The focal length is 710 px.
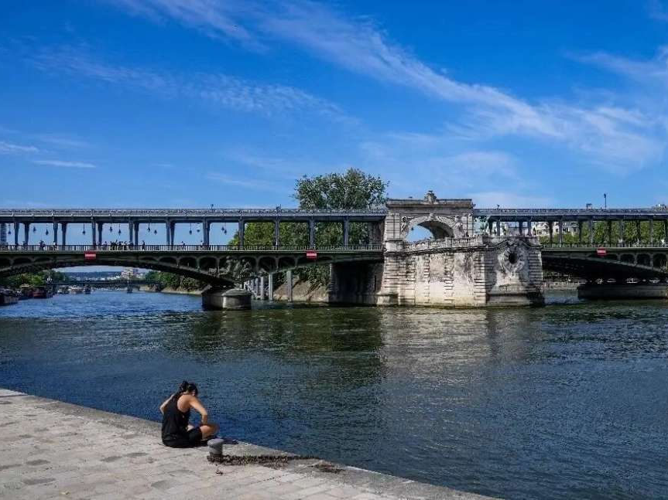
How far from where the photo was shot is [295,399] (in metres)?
22.3

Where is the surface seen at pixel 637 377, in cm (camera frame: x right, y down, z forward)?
(1102, 464, 2575)

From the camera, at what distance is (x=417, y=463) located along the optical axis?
587 inches

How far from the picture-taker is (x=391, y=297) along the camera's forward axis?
79144mm

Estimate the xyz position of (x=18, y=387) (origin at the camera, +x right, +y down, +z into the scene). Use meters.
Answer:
(-11.28, 4.94, 25.55)

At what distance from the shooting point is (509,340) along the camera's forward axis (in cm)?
3846

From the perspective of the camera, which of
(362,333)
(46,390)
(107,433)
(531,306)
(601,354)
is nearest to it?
(107,433)

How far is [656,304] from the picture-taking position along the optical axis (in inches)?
2921

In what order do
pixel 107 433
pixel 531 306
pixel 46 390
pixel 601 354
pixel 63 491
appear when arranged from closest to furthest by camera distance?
pixel 63 491 → pixel 107 433 → pixel 46 390 → pixel 601 354 → pixel 531 306

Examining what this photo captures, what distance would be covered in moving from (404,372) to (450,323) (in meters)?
23.5

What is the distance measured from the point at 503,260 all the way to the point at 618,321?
16295 mm

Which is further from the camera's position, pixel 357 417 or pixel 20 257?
pixel 20 257

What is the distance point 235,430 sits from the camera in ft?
58.9

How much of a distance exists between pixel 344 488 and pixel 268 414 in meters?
9.87

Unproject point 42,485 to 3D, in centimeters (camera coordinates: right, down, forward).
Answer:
(-427, 346, 1046)

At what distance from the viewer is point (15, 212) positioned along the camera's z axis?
7994cm

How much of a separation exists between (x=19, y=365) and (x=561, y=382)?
23.2m

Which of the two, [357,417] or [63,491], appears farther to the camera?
[357,417]

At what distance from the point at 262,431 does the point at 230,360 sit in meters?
15.2

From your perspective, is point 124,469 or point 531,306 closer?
point 124,469

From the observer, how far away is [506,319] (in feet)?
171

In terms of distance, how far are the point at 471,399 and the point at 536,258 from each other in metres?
48.6

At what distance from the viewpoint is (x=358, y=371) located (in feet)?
92.9
